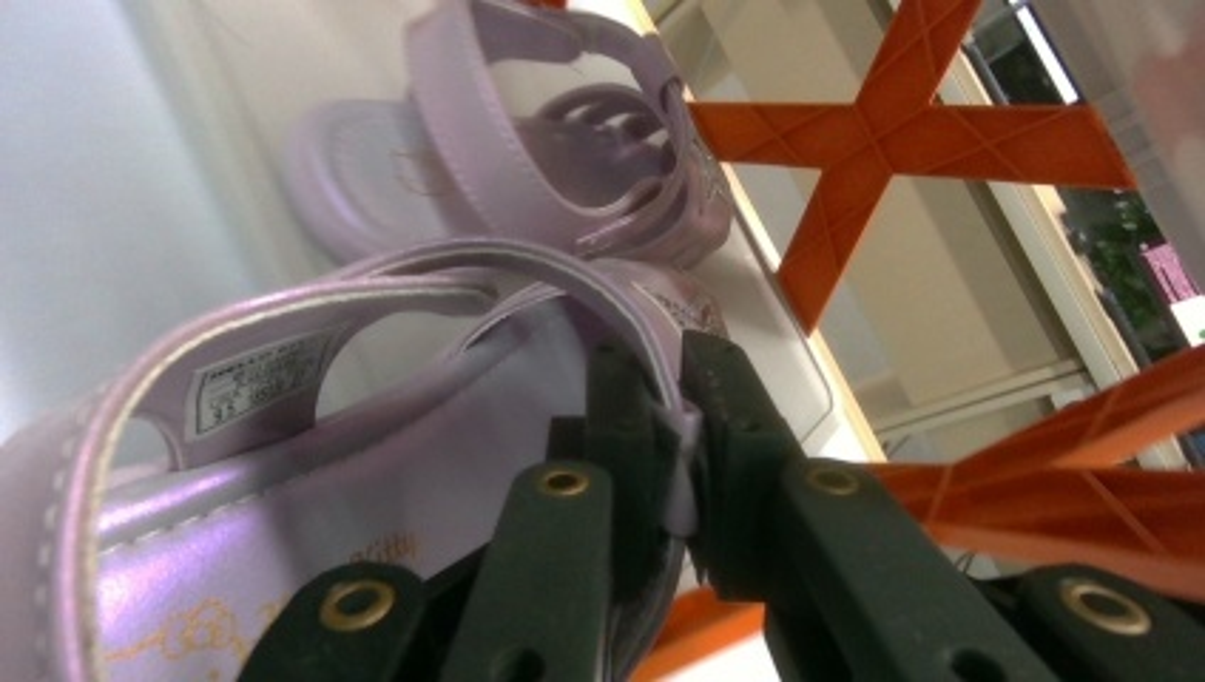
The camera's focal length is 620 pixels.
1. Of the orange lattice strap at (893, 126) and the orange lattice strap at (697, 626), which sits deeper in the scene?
The more distant is the orange lattice strap at (893, 126).
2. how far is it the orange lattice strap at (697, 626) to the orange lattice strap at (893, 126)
I'd say 9.4 inches.
